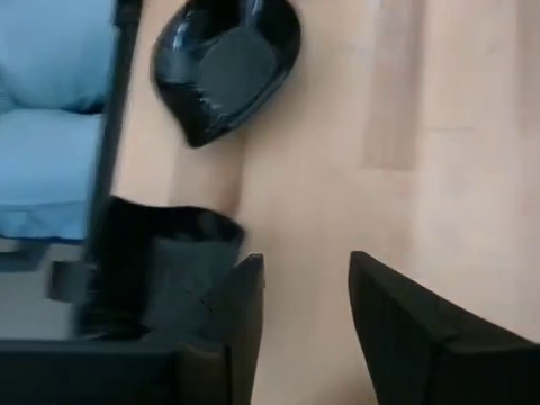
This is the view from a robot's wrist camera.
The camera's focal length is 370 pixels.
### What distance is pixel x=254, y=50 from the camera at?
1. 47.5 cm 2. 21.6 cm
2

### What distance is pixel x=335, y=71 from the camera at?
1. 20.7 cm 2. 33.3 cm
1

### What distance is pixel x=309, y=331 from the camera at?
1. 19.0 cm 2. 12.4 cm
1

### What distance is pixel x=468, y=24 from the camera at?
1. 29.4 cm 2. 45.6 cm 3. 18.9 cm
3

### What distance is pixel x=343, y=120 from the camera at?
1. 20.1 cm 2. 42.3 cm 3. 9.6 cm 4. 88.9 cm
1

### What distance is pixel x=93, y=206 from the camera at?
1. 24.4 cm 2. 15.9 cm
1

